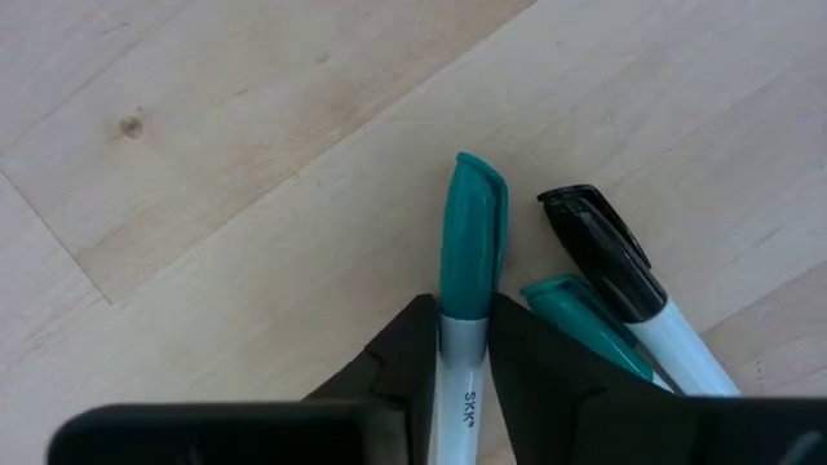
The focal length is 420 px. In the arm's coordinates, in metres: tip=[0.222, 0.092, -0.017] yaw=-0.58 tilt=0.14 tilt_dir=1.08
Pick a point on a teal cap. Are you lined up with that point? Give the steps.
Teal cap: pixel (474, 227)
Spot straight below the gripper: (455, 309)
Gap right in the image ≈ 0.004 m
Gap up in the image ≈ 0.024 m
Image right, in the arm's axes = (cos(yaw), sin(yaw)) = (cos(-0.58), sin(-0.58)) = (0.836, -0.548)
Image up, in the arm's axes = (-sin(yaw), cos(yaw)) = (0.548, 0.836)
Move = gap right * image right + gap up * image up = 0.004 * (0.836, -0.548) + 0.024 * (0.548, 0.836) = (0.016, 0.018) m
Goal = tip + move = (0.222, 0.092) + (0.016, 0.018) = (0.238, 0.110) m
Length of the move = sqrt(0.016^2 + 0.018^2) = 0.024 m
Lined up (within 0.02 m)? 0.024 >= 0.02, so no
